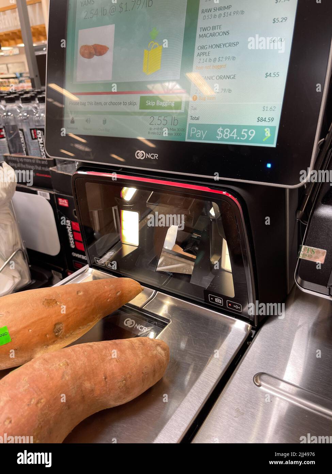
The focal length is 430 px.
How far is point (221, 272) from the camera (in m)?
0.738
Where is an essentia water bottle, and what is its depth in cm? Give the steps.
Location: (40, 126)
Edges: (39, 155), (40, 95)
Span in pixels = sqrt((40 - 39)**2 + (155 - 95)**2) = 60 px
Physical span ~ 18.5 cm
Distance = focal length * physical span / span in pixels = 430 * 18.5 / 60 = 132.6 cm
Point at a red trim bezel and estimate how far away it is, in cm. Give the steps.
Location: (163, 182)
Edges: (78, 171), (236, 198)
Span in pixels = sqrt((236 - 78)**2 + (198 - 171)**2) = 160 px
Physical span ~ 25.2 cm
Distance = focal length * physical span / span in pixels = 430 * 25.2 / 160 = 67.7 cm
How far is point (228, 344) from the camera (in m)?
0.700
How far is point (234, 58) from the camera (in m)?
0.585
